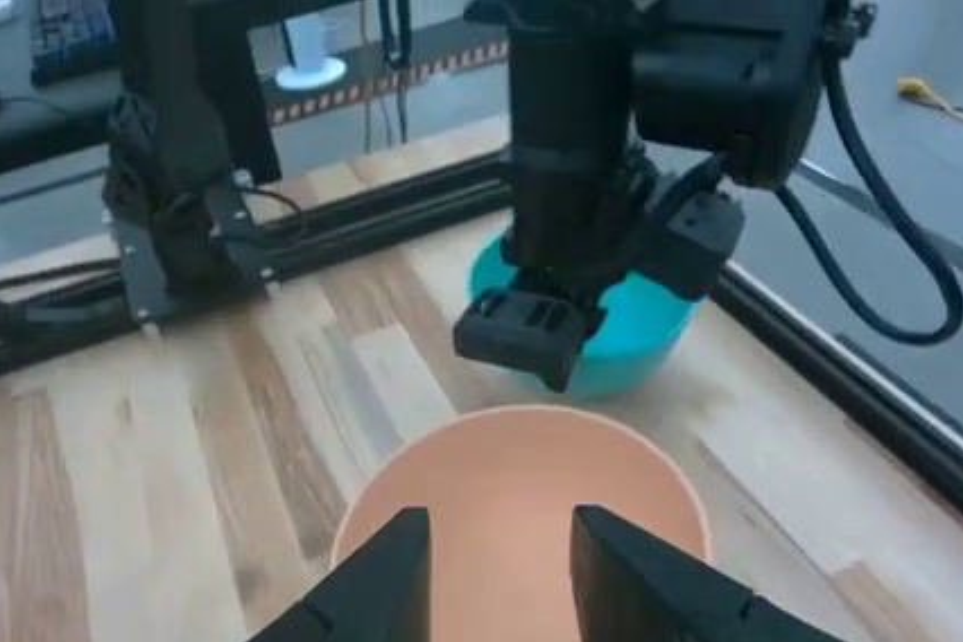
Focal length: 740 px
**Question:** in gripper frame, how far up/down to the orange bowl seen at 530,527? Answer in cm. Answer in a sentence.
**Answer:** The gripper should go 13.8 cm down.

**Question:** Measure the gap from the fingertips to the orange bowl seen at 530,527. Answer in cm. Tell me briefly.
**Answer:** 28.0 cm from the fingertips.

